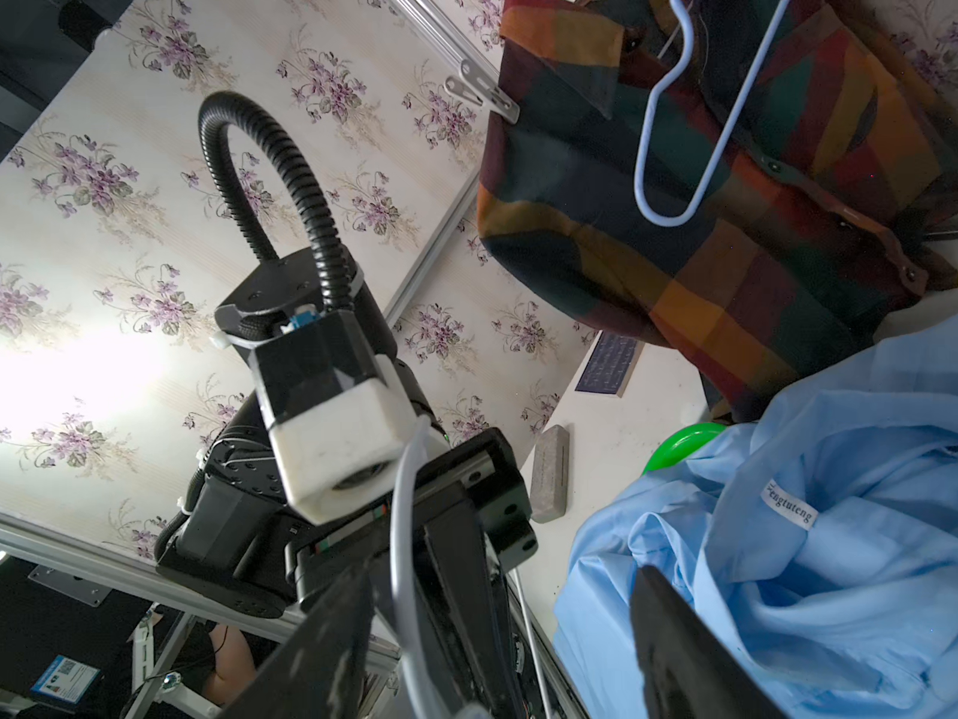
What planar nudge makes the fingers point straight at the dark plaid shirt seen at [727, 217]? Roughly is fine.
201 mm to the right and 31 mm up to line up with the dark plaid shirt seen at [727, 217].

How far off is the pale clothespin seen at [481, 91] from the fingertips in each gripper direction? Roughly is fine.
Move 14 mm to the left, 117 mm up and 267 mm forward.

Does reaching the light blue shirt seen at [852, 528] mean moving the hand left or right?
Going by the photo, right.

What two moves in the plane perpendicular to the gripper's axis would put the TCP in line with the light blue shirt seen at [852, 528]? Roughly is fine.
To line the gripper up with the light blue shirt seen at [852, 528] in its own frame, it should move 220 mm to the right and 114 mm down.

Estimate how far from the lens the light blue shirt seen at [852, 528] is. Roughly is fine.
Somewhere near 251 mm.

